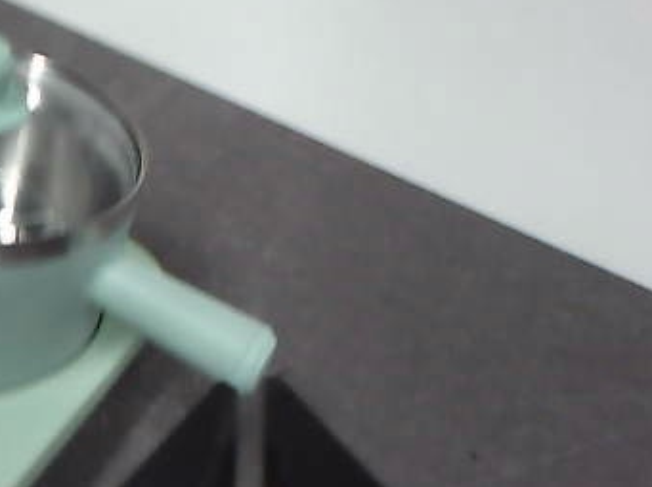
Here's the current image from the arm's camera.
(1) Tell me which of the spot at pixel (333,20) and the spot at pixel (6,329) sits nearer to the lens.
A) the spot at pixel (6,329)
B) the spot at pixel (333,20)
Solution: A) the spot at pixel (6,329)
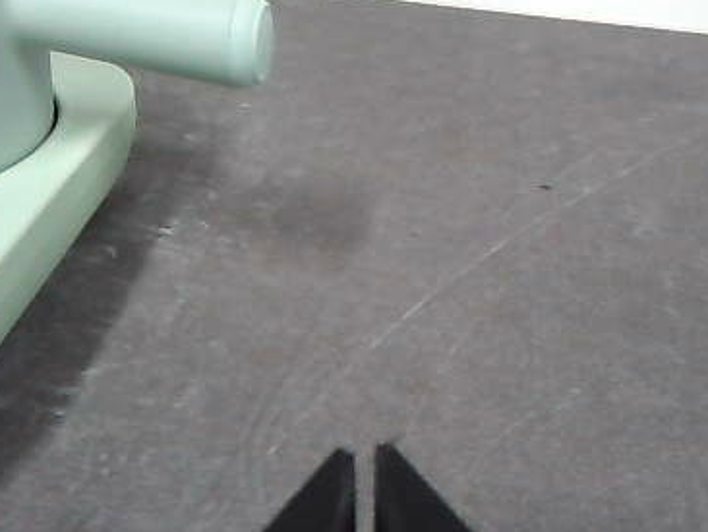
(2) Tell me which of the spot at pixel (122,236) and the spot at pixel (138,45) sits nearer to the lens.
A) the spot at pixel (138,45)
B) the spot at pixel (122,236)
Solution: A) the spot at pixel (138,45)
